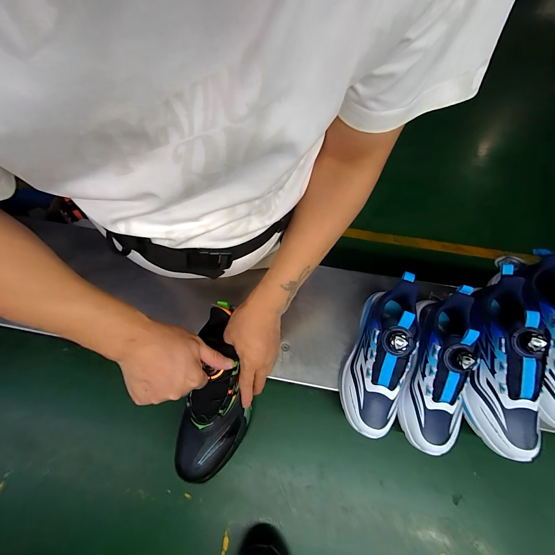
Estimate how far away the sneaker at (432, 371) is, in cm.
44.3
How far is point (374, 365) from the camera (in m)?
0.398
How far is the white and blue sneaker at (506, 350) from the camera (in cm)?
42.9
